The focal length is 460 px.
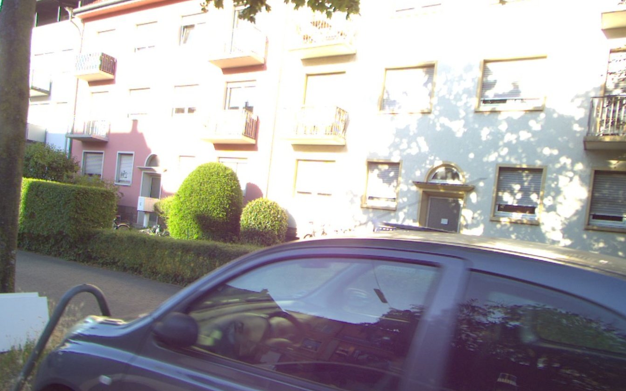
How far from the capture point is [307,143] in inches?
637

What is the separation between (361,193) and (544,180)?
5.50 meters

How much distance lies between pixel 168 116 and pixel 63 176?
20.2 ft

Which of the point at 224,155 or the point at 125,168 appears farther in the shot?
the point at 125,168

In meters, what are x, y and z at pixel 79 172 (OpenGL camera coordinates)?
(-12.02, 1.08, -24.24)

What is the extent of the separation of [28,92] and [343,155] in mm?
11801

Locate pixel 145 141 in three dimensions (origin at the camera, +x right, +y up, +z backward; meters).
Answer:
(-7.61, 2.34, -21.51)

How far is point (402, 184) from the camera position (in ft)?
47.7

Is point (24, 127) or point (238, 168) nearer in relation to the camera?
point (24, 127)

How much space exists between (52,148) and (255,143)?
14.4 m

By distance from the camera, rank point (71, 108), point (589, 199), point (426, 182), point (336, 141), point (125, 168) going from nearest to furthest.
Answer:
1. point (589, 199)
2. point (426, 182)
3. point (336, 141)
4. point (125, 168)
5. point (71, 108)

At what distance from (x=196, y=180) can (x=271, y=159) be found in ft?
9.70

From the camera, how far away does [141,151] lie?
2164cm

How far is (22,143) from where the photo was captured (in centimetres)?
455

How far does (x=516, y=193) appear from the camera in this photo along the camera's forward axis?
1283 centimetres

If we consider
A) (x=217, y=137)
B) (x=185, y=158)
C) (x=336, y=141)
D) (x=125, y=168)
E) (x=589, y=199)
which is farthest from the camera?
(x=125, y=168)

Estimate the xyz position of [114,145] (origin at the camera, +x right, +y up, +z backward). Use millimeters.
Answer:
(-9566, 2291, -22807)

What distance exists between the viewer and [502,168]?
1308 centimetres

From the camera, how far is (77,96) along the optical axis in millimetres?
24952

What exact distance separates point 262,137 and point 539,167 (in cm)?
976

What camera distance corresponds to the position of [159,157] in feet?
68.6

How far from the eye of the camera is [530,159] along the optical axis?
1260 centimetres

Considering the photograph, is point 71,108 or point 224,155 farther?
point 71,108
